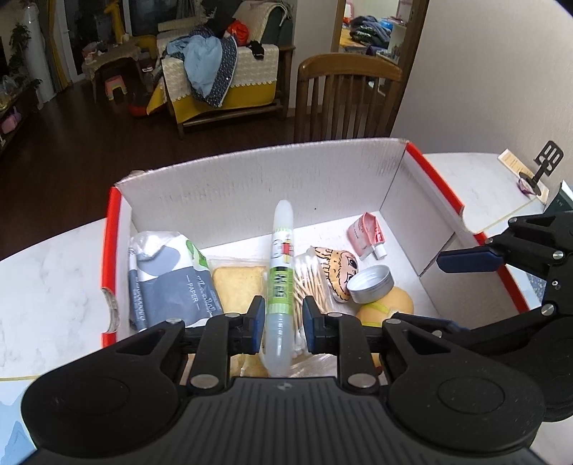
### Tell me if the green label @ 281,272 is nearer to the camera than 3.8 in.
no

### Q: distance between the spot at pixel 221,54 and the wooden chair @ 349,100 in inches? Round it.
I get 32 in.

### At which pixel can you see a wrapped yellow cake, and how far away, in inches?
238,286, 9 in

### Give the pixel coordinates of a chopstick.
I can't tell, because I don't see any chopstick.

